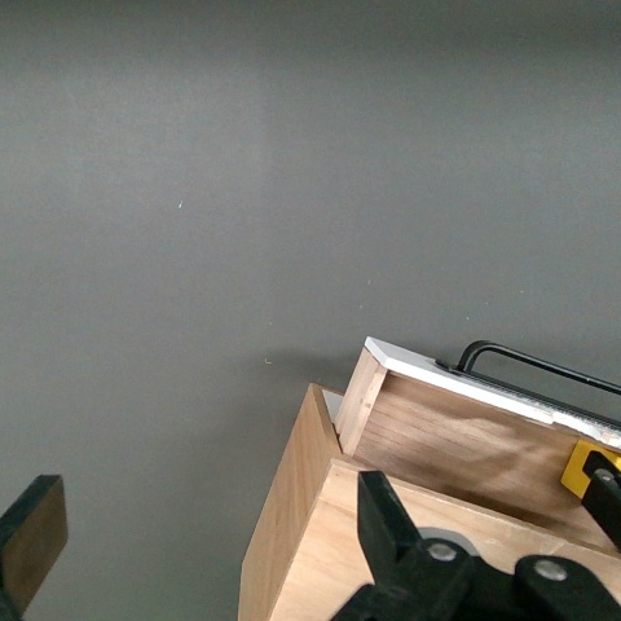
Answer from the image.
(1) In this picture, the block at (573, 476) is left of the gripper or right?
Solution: Looks like right.
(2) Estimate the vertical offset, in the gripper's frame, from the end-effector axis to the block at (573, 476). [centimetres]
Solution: You'd move 11.0 cm down.
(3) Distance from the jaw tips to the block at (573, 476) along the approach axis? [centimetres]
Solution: That'd be 28.3 cm.
